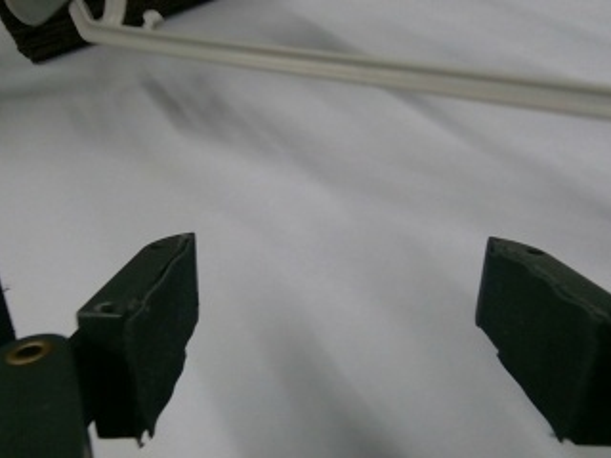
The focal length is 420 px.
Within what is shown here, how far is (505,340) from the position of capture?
0.316ft

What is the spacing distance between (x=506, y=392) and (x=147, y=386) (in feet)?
0.43

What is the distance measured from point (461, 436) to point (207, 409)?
0.09 m

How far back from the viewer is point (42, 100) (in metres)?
0.30

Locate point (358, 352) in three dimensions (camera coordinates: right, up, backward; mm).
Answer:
(21, -49, -164)

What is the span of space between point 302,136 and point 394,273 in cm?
10.6

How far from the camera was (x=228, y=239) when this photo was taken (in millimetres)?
205

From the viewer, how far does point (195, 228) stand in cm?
21.2

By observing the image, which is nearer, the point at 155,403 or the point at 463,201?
the point at 155,403

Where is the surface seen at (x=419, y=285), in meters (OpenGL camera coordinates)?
(0.049, -0.024, -0.180)

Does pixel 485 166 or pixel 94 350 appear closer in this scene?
pixel 94 350

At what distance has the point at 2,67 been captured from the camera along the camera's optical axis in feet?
1.09

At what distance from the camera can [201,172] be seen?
237mm

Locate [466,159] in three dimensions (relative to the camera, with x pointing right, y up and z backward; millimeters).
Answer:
(86, 37, -223)

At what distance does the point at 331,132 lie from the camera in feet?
0.81

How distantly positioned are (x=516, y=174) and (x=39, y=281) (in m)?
0.24

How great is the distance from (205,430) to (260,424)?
21 millimetres

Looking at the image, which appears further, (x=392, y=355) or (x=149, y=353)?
(x=392, y=355)

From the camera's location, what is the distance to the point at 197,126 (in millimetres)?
263

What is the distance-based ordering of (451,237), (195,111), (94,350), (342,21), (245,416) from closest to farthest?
(94,350), (245,416), (451,237), (195,111), (342,21)

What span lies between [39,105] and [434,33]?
293 millimetres

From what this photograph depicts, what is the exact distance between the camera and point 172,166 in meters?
0.24

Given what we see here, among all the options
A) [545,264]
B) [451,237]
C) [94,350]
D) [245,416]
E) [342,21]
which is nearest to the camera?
[94,350]
